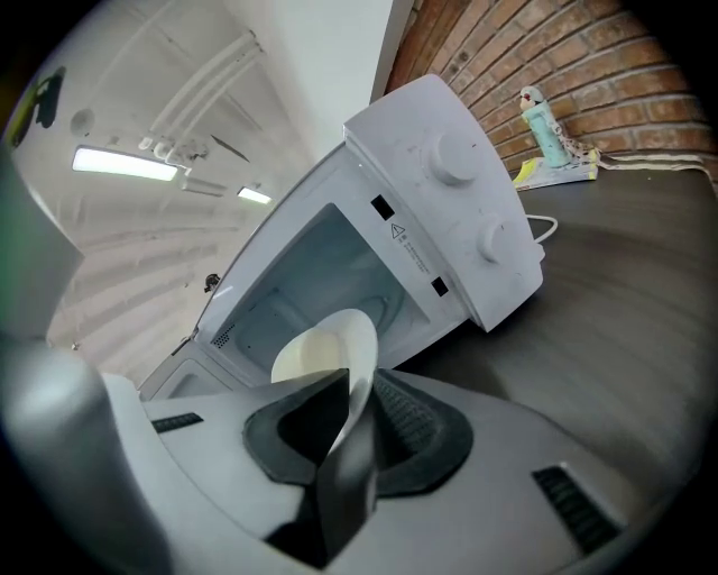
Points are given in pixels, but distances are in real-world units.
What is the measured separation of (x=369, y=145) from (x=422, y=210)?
0.203 ft

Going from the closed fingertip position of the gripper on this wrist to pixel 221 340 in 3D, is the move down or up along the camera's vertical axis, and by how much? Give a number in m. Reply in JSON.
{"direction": "down", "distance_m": 0.039}

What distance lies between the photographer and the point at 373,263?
433mm

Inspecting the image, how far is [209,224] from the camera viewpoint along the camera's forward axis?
9.681ft

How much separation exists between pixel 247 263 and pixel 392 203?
0.162 m

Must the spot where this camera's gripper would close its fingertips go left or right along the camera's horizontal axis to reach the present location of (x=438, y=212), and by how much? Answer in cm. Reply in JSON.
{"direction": "right", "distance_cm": 6.6}

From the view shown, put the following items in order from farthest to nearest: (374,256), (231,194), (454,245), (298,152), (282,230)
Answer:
(298,152)
(231,194)
(374,256)
(282,230)
(454,245)

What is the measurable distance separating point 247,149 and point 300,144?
3.984ft

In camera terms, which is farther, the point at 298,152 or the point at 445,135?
the point at 298,152

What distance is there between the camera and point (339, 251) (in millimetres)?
427

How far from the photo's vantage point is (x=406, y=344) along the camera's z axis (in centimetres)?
20.7

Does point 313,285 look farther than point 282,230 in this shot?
Yes

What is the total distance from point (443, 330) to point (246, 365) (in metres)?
0.311

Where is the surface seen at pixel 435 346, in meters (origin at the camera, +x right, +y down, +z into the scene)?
(0.102, 0.085, 0.215)

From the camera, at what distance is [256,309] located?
13.42 inches

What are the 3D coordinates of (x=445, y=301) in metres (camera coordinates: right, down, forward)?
(0.096, 0.019, 0.180)

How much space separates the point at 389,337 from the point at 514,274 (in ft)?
0.548

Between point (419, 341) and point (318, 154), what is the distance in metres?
3.361

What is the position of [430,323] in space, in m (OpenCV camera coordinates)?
(0.083, 0.047, 0.193)

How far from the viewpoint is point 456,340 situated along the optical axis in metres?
0.199

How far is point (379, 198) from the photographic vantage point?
143 millimetres

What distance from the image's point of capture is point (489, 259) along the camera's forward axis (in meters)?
0.124

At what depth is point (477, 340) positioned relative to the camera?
6.97 inches

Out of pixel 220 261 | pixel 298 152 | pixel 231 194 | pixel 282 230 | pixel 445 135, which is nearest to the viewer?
pixel 445 135

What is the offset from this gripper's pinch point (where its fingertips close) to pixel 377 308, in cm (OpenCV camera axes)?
(3.7, -0.8, 21.6)

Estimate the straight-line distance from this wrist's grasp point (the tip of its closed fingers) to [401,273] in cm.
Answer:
10.1

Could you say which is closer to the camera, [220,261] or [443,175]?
[443,175]
